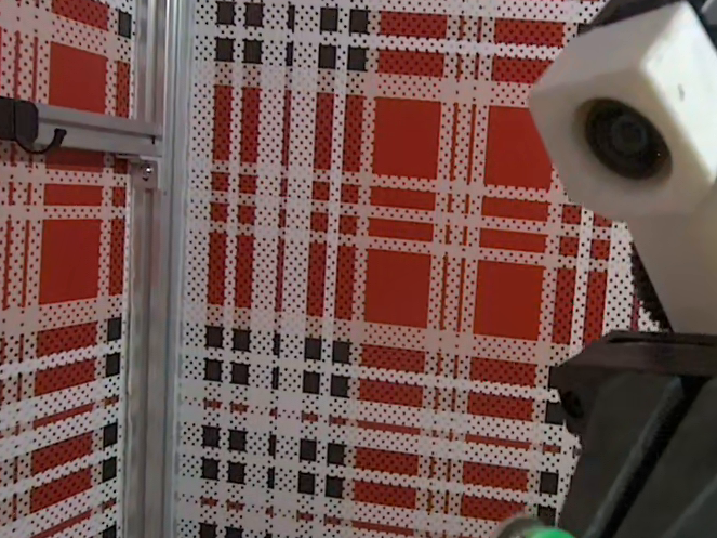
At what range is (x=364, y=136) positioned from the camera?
0.75 metres

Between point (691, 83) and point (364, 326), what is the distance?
2.137ft

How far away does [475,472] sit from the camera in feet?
2.41

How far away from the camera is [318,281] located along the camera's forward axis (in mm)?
782

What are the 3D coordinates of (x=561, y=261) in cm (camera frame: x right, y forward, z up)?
(20.0, 68.5, 0.7)

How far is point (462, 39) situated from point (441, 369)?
0.996 ft

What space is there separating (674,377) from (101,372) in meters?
0.73

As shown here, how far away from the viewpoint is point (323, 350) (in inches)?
30.90

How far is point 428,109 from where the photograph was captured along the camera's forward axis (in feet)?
2.38

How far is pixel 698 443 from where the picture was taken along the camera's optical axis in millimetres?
128

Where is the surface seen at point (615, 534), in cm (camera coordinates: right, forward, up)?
(4.7, 12.5, -4.5)

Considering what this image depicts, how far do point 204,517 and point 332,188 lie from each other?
0.36 m

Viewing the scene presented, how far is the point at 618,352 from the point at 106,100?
676mm

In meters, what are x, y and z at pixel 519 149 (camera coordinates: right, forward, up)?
(0.159, 0.693, 0.107)

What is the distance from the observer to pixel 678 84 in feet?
0.40

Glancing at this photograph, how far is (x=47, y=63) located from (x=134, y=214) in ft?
0.53

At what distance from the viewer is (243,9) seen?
78.9 cm

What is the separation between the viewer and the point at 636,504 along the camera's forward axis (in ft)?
0.41
